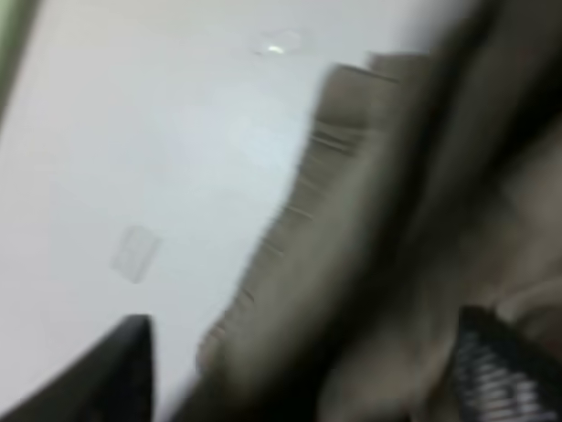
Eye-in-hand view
Measure the surface at (261, 63) to the surface at (312, 156), straight line. 2 inches
closest to cam between the surface at (417, 176) and the surface at (154, 241)? the surface at (417, 176)
Can you tell how far the surface at (368, 90) is from the camera? 10 inches
What's the depth to the surface at (228, 292)? 11 inches
Judge whether the surface at (502, 70) lies more than 5 inches away from the camera. yes
how far away is the surface at (261, 63) from the camera in this shot 11 inches
How far is the surface at (368, 90) from the surface at (228, 292)? 5 inches
